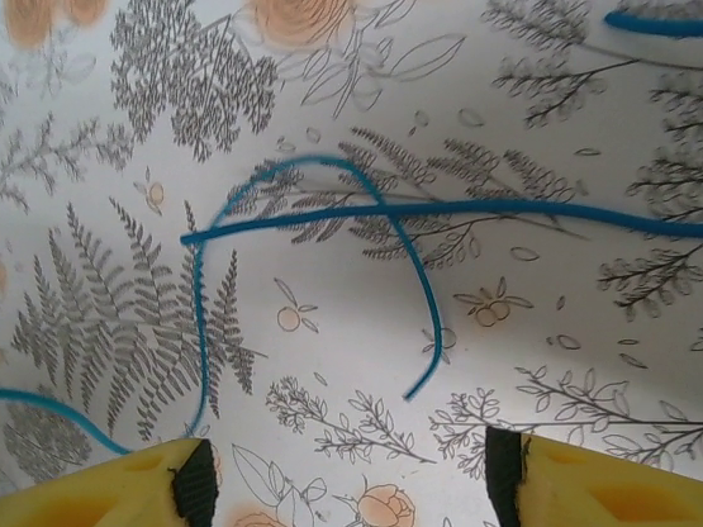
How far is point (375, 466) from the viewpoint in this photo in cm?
14.7

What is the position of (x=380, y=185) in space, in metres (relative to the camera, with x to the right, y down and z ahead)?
(0.008, -0.022, 0.140)

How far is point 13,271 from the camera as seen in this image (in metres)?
0.239

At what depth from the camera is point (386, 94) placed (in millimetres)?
137

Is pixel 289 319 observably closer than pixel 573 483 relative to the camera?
No

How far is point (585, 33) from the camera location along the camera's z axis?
0.112 m

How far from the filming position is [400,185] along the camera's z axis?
0.449 ft

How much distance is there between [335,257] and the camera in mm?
149

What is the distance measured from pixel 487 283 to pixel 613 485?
6.3 centimetres

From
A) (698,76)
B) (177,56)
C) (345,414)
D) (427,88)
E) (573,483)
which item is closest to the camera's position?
(573,483)

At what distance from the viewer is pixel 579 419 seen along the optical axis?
11.9 centimetres

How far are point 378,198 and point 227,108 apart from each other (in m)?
0.064

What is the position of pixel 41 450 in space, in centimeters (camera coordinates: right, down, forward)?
(-15.4, 9.3, 24.0)

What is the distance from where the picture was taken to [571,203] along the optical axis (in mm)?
116

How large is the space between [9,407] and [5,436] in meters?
0.018

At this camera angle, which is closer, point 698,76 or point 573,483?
point 573,483

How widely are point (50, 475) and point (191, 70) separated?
20.6 cm

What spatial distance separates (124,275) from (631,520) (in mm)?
185

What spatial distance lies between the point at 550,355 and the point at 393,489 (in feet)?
0.204

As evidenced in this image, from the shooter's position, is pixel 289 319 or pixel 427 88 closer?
pixel 427 88

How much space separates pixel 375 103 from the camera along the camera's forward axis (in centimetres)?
13.9

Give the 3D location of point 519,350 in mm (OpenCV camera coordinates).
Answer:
(42, 22, 124)

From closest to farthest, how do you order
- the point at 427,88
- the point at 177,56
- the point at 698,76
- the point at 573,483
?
1. the point at 573,483
2. the point at 698,76
3. the point at 427,88
4. the point at 177,56
